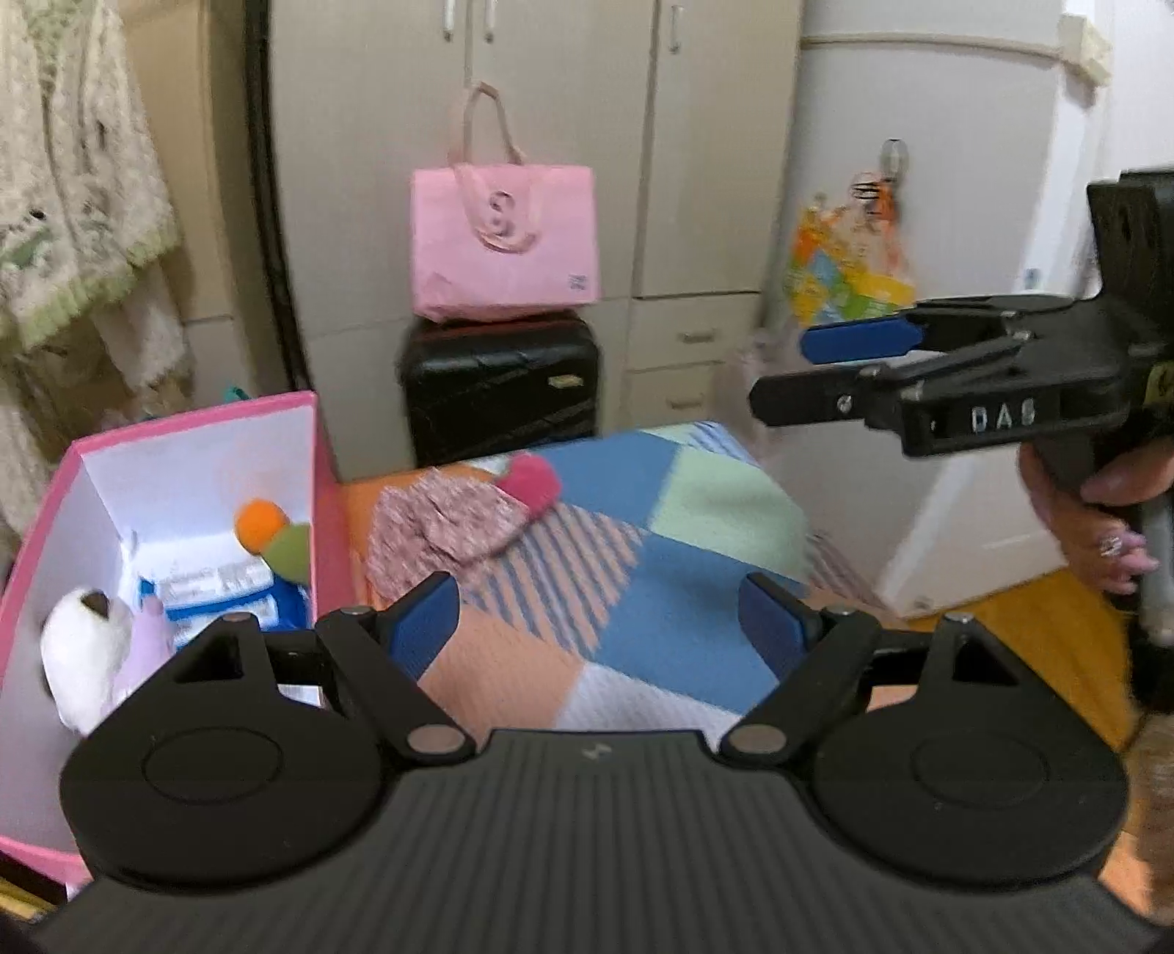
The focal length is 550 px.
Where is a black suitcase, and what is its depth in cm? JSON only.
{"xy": [511, 385], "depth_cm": 91.8}
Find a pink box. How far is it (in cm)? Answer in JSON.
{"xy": [152, 494], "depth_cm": 30.7}
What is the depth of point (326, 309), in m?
0.941
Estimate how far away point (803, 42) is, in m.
0.916
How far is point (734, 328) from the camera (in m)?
1.307
